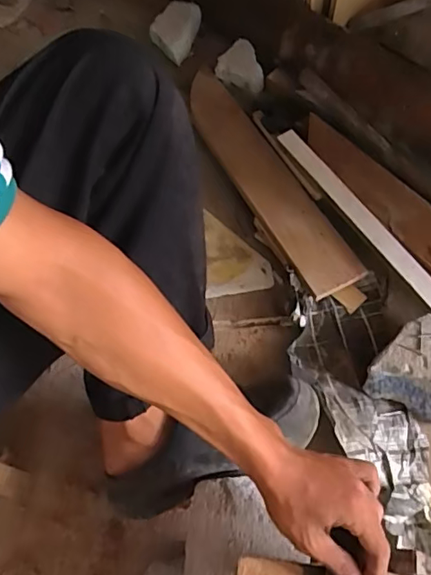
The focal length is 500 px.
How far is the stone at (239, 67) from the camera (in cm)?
102.5
